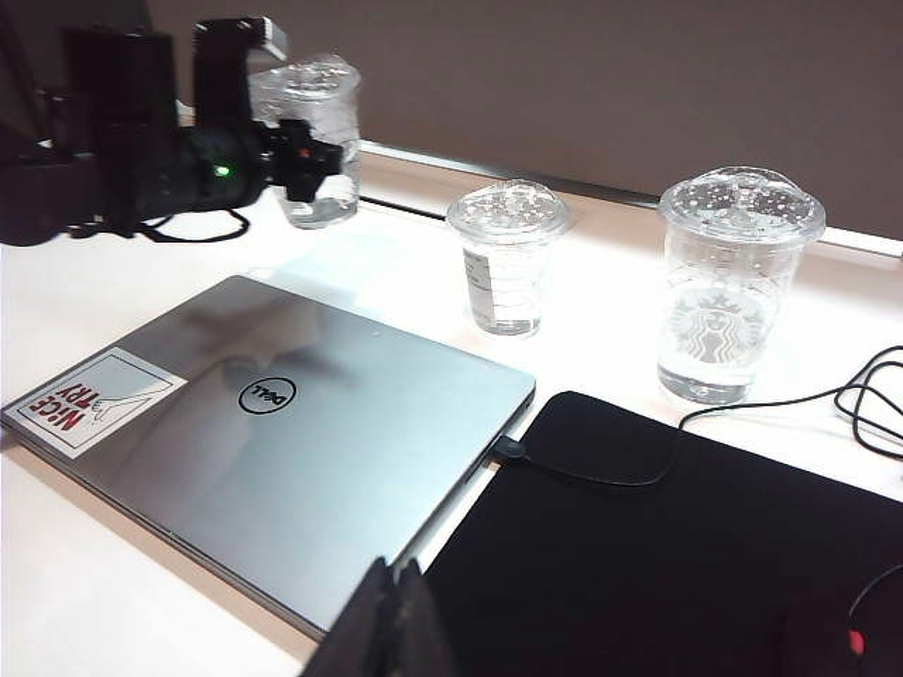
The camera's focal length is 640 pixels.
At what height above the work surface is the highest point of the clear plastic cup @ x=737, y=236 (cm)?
It reaches 15.1 cm.

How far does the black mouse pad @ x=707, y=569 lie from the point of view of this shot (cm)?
Depth: 35.0 cm.

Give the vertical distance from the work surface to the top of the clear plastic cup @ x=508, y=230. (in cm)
It reaches 11.1 cm.

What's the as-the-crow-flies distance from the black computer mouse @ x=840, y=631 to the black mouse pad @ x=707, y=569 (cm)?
The distance is about 6.7 cm.

